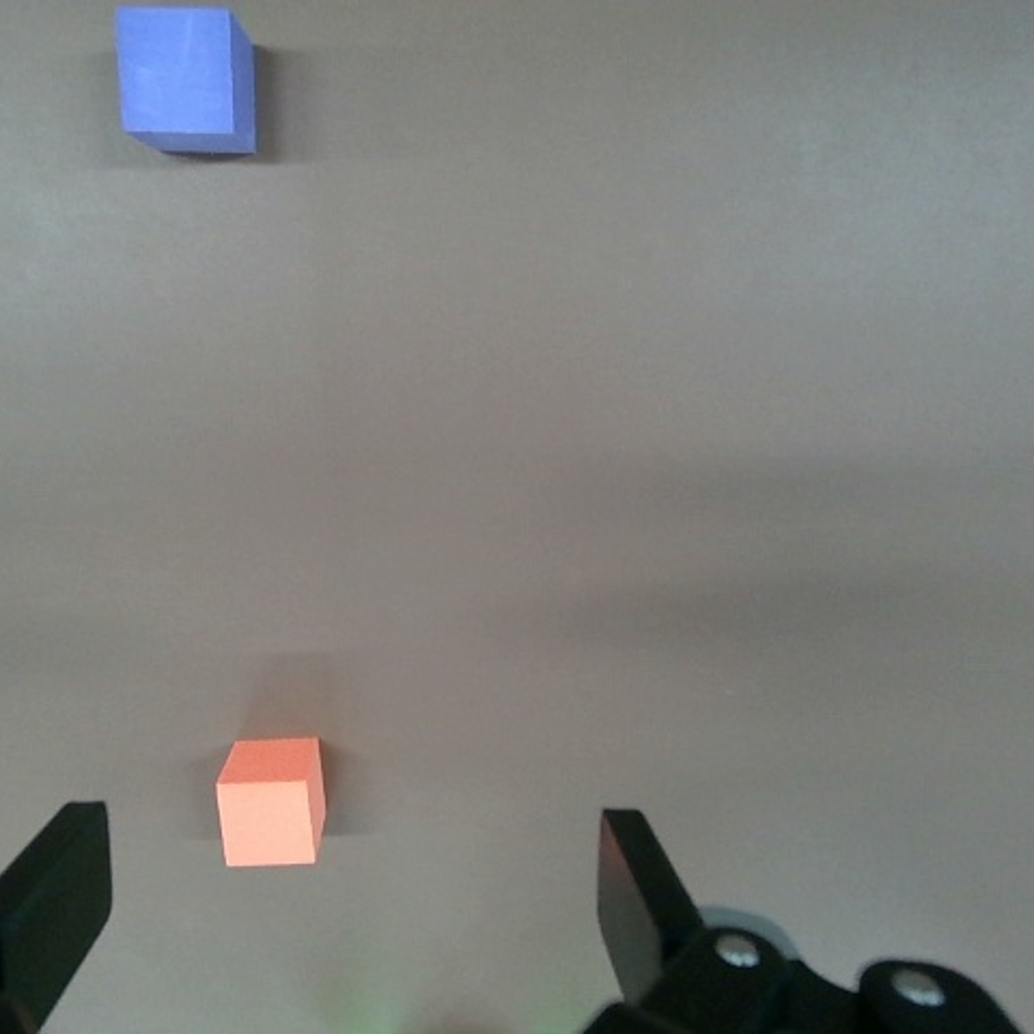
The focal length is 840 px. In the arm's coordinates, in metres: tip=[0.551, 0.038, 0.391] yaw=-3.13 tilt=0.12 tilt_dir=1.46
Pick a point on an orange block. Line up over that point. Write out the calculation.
Orange block: pixel (270, 787)
Where the gripper would land: (402, 473)
Offset right in the picture ≈ -0.088 m
Offset up in the picture ≈ -0.199 m
Picture right, in the arm's axes = (cos(yaw), sin(yaw)) = (cos(-3.13), sin(-3.13)) = (-1.000, -0.012)
Picture up, in the arm's axes = (-sin(yaw), cos(yaw)) = (0.012, -1.000)
Move = offset right × picture right + offset up × picture up = -0.088 × (-1.000, -0.012) + (-0.199) × (0.012, -1.000) = (0.086, 0.200) m
New position = tip + move = (0.551, 0.038) + (0.086, 0.200) = (0.637, 0.238) m
Distance to move = √(0.086² + 0.200²) = 0.218 m
Lined up to begin with (within 0.02 m)? 0.218 ≥ 0.02, so no
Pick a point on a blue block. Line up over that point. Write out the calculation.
Blue block: pixel (184, 54)
Where the gripper would land: (402, 473)
Offset right in the picture ≈ -0.110 m
Offset up in the picture ≈ 0.235 m
Picture right, in the arm's axes = (cos(yaw), sin(yaw)) = (cos(-3.13), sin(-3.13)) = (-1.000, -0.012)
Picture up, in the arm's axes = (-sin(yaw), cos(yaw)) = (0.012, -1.000)
Move = offset right × picture right + offset up × picture up = -0.110 × (-1.000, -0.012) + 0.235 × (0.012, -1.000) = (0.113, -0.234) m
New position = tip + move = (0.551, 0.038) + (0.113, -0.234) = (0.664, -0.196) m
Distance to move = √(0.113² + (-0.234)²) = 0.260 m
Lined up to begin with (within 0.02 m)? 0.260 ≥ 0.02, so no
